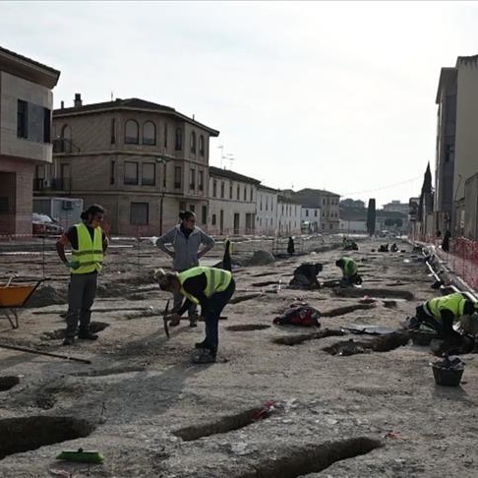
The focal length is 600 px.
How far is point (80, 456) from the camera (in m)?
4.195
